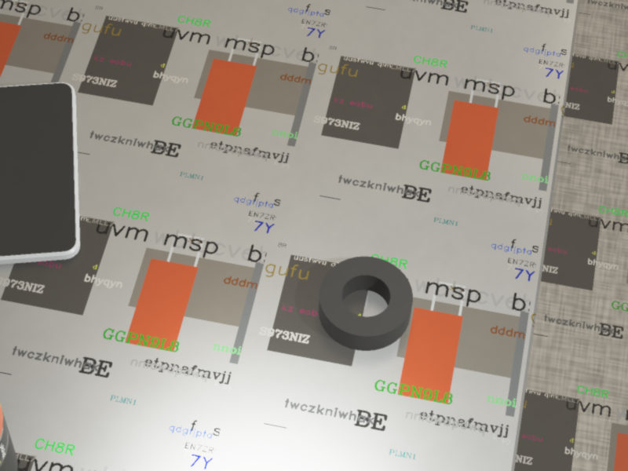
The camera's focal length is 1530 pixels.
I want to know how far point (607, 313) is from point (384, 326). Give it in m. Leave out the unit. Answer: 1.025
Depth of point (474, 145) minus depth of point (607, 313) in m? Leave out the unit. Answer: -0.862
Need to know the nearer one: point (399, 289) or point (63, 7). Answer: point (399, 289)
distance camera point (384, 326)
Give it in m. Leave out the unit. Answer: 0.987
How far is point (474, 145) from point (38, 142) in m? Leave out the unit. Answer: 0.310
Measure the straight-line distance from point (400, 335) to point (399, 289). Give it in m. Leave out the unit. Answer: 0.030
